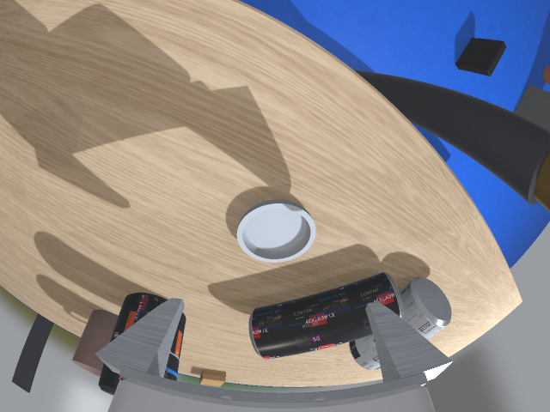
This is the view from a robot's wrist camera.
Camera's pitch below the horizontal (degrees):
55°
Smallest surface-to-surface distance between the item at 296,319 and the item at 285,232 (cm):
5.2 cm
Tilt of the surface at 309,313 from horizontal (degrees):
84°
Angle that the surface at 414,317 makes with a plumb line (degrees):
24°
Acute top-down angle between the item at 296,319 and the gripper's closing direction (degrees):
20°
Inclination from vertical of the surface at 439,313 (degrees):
0°
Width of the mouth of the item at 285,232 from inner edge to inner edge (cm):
4.5 cm
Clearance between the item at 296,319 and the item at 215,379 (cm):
26.0 cm
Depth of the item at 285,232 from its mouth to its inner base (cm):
0.7 cm
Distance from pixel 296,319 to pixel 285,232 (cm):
7.9 cm
